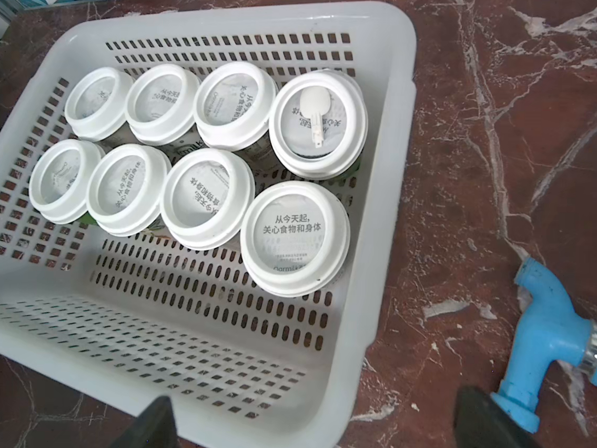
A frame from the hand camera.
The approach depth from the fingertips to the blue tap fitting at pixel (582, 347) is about 88 millimeters.
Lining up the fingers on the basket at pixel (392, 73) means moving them 46 millimeters to the right and 56 millimeters up.
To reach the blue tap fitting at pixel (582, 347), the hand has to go right.
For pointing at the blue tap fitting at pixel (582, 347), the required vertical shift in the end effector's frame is down.
